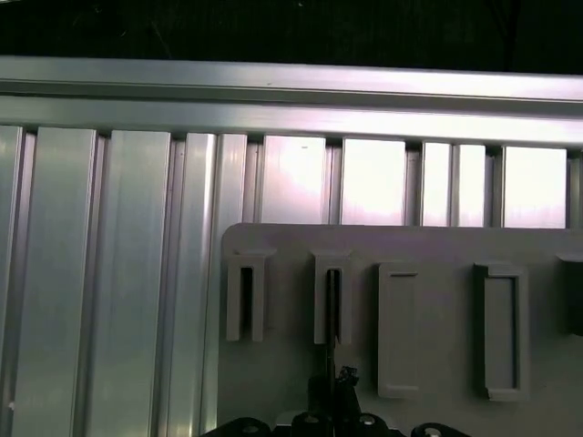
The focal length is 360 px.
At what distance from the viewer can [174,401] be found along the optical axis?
178 millimetres

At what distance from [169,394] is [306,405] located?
0.068 m

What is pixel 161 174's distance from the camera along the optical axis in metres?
0.182

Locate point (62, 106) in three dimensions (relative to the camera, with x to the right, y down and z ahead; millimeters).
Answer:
(-118, -59, 183)

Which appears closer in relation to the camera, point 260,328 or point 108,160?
point 260,328

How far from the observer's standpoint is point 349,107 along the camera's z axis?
0.181 m

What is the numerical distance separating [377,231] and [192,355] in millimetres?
110

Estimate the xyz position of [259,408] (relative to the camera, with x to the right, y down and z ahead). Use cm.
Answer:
(-1.6, 8.9, 17.1)

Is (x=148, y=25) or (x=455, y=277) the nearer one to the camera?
(x=455, y=277)

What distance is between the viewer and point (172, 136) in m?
0.185

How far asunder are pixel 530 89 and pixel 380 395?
16.5cm

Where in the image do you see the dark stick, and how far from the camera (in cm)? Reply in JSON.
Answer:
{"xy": [333, 300], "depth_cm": 14.6}

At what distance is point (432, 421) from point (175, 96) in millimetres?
203

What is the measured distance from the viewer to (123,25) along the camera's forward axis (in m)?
0.988

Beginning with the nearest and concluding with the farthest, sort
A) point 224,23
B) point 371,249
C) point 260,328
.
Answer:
point 260,328, point 371,249, point 224,23

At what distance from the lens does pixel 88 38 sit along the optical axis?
991 millimetres

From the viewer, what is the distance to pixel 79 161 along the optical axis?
0.183 m

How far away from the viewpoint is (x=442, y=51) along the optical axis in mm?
972
